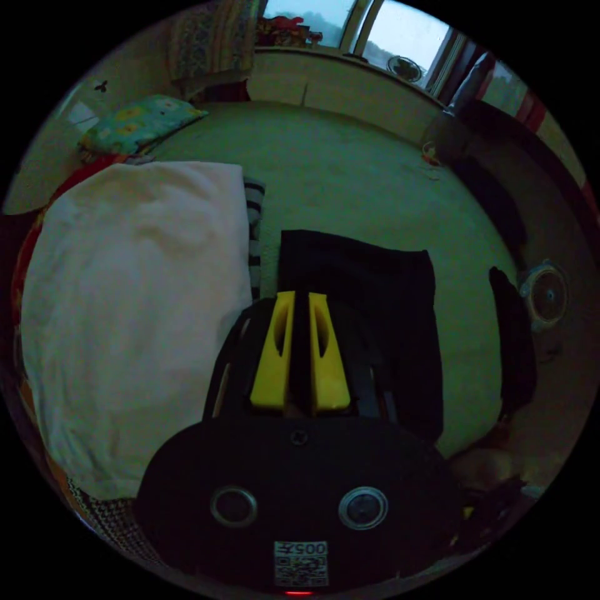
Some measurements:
Prompt: What's the range from the camera to the spot at pixel (343, 226)? In cm, please.
Response: 36.6 centimeters

Prompt: Give me the range from the camera to the spot at pixel (162, 409). In cm, please.
Response: 12.6 centimeters

Prompt: How far is the spot at pixel (164, 348) from me, looking through this camera? In cm, please.
Response: 13.9 centimeters

Prompt: the spot at pixel (268, 224) vs the spot at pixel (377, 232), which is further away
Response: the spot at pixel (377, 232)

Prompt: Estimate the camera's range to the spot at pixel (151, 356). In cm, please.
Response: 13.1 centimeters

Prompt: Range to the spot at pixel (307, 427)? In cm, please.
Response: 5.0 centimeters

